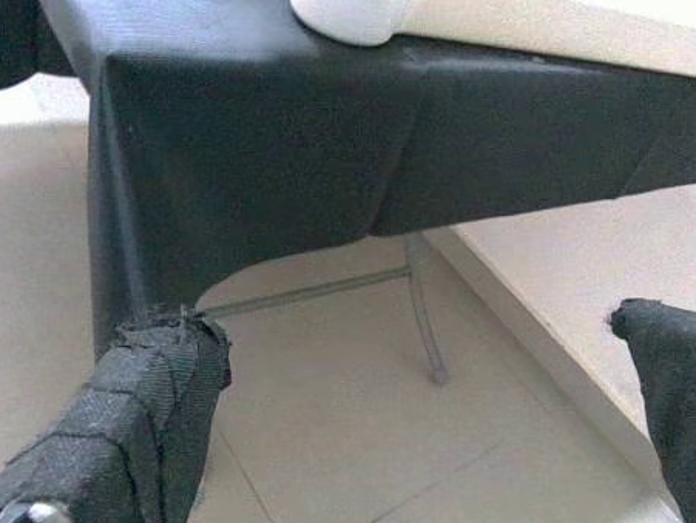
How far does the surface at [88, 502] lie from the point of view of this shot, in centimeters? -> About 6.2 cm.
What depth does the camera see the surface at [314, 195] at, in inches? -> About 13.2 in.
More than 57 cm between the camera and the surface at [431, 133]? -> No.
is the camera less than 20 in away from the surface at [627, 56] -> Yes.
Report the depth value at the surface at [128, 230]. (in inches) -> About 10.8 in.
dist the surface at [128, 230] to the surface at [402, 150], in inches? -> About 6.0 in.
